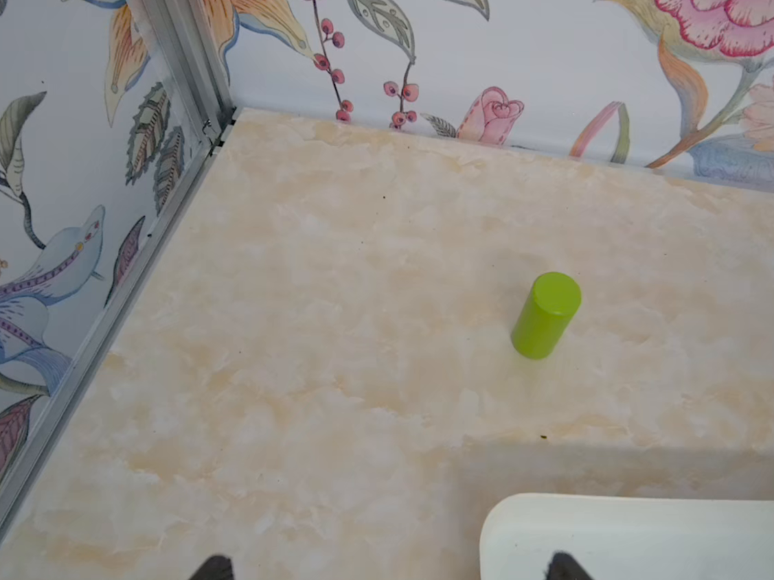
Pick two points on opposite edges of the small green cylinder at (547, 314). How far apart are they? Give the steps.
Physical size ≈ 6.0 cm
Endpoints: (528, 357), (565, 275)
Size in the image = √((565 - 528)² + (357 - 275)²) = 90 px
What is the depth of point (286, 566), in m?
0.258
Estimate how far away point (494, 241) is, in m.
0.368
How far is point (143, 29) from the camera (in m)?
0.383
